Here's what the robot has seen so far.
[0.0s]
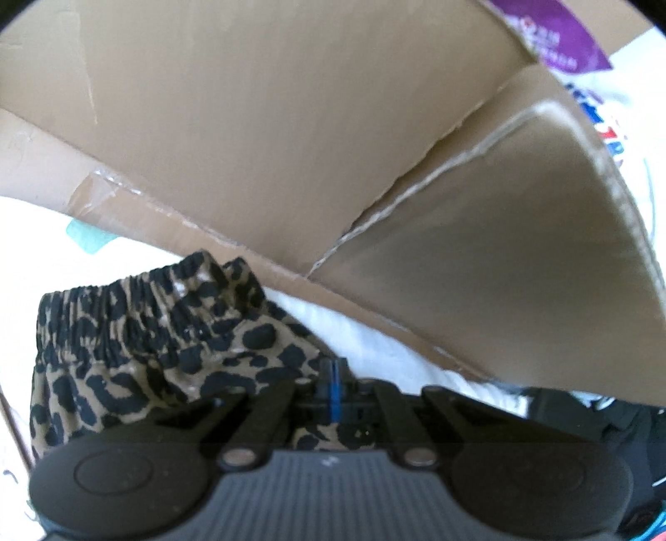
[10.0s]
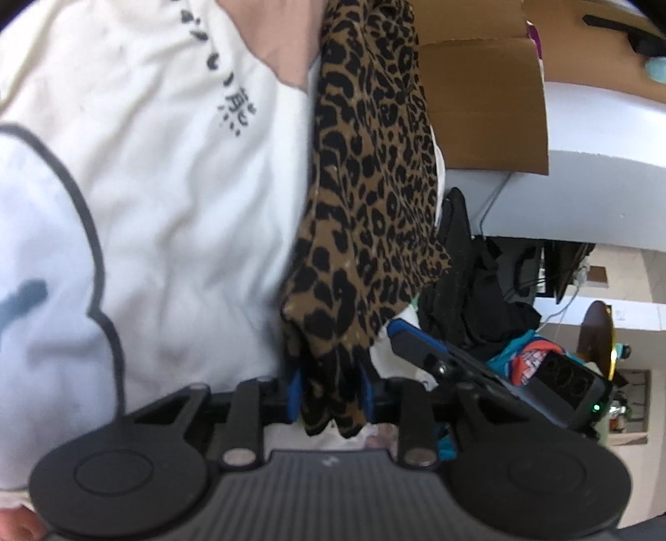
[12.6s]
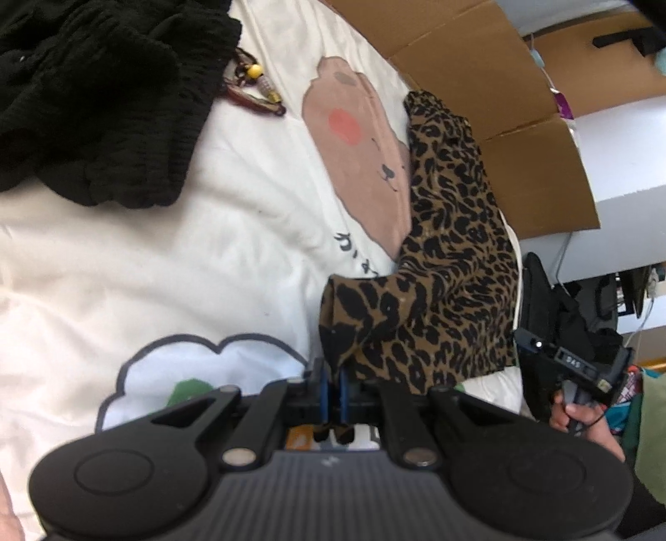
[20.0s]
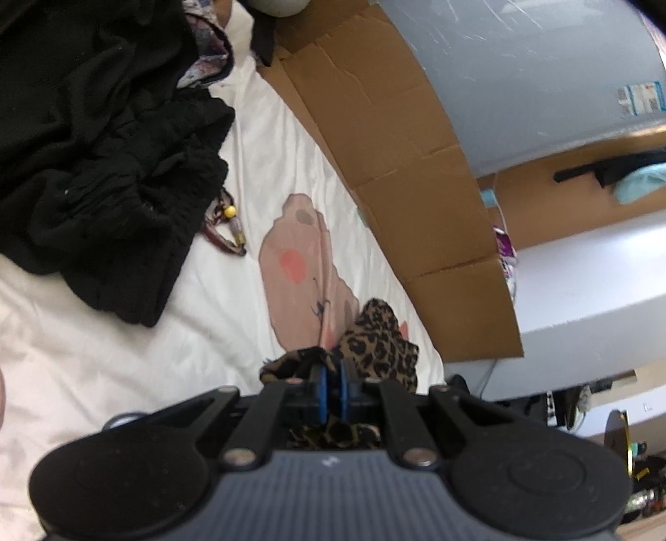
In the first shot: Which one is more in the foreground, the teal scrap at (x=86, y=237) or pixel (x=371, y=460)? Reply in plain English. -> Comparing how far the teal scrap at (x=86, y=237) and pixel (x=371, y=460) are from the camera, the nearer is pixel (x=371, y=460).
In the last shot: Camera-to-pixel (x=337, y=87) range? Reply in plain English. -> From the lens, pixel (x=337, y=87) is about 441mm away.
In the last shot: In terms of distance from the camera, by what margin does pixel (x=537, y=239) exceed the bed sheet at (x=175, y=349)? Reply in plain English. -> Behind the bed sheet at (x=175, y=349), at a greater camera distance, sits pixel (x=537, y=239), by 454mm.
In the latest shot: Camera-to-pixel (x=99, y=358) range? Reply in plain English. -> Measured from the camera, pixel (x=99, y=358) is 133mm away.
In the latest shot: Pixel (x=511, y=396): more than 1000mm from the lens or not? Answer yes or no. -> no
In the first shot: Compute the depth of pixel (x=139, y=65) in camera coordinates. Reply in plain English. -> The camera's distance to pixel (x=139, y=65) comes out to 138mm.
